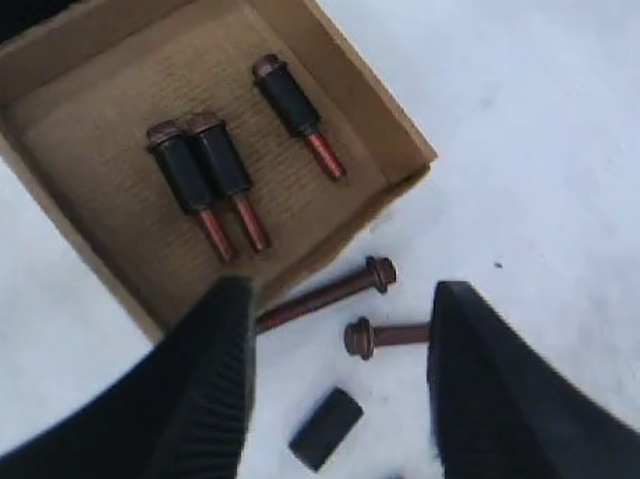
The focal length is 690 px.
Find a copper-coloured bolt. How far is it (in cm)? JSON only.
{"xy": [378, 275], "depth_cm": 33.2}
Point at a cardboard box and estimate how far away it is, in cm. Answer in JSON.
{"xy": [161, 48], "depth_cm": 35.1}
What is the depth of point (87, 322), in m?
0.31
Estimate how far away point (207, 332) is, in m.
0.09
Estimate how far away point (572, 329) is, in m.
0.36
